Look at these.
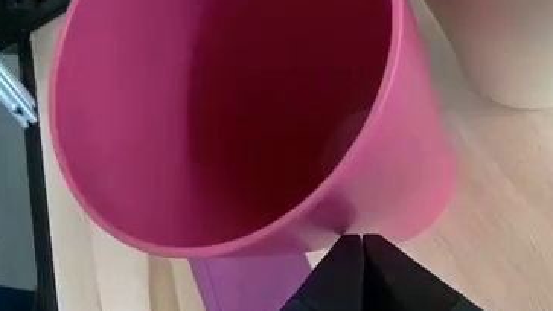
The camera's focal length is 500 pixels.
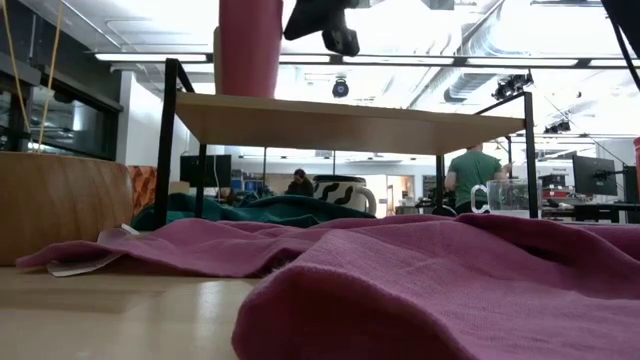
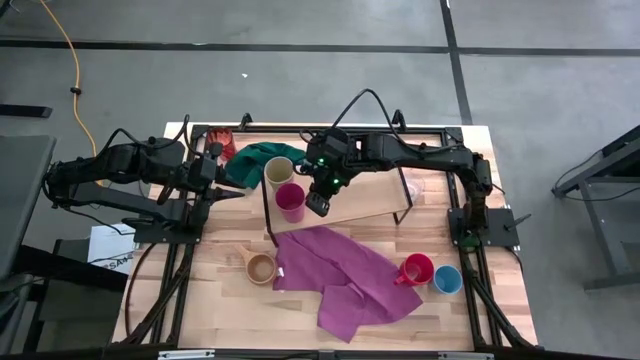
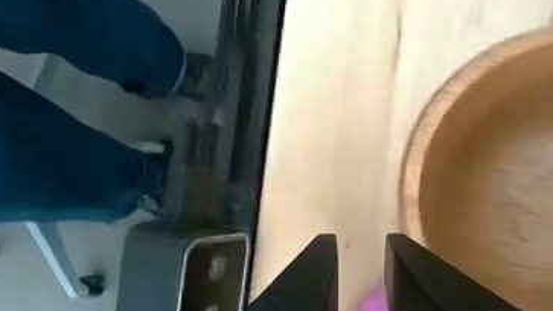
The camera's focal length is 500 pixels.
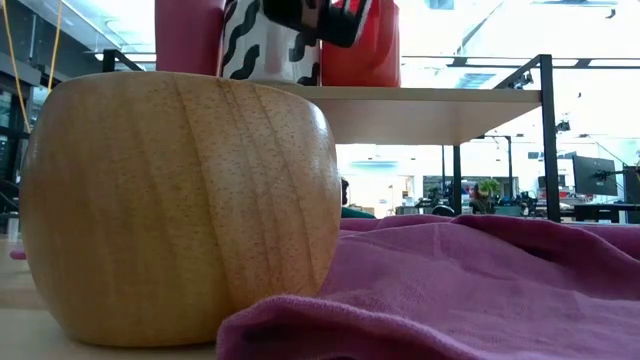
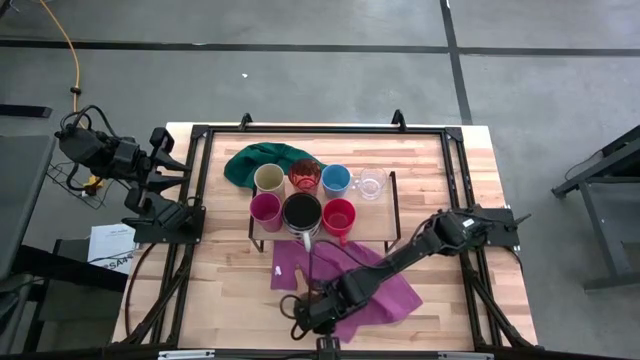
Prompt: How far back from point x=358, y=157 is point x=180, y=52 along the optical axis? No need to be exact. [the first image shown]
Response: Point x=180, y=52 is farther by 6 cm.

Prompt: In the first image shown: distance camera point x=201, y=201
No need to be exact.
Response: 13 cm or so.

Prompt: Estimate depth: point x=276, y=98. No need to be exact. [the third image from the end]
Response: The depth is 21 cm.

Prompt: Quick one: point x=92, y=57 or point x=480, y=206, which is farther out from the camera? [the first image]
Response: That would be point x=480, y=206.

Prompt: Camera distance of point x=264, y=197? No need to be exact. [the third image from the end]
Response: Roughly 21 cm.

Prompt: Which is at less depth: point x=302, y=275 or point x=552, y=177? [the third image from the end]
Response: Point x=302, y=275 is nearer the lens.

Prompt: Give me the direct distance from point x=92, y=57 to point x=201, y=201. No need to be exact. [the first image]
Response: Approximately 5 cm.

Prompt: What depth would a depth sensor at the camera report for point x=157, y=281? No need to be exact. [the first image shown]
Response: Maybe 43 cm.

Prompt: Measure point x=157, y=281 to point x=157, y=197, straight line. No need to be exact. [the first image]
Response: I get 33 cm.

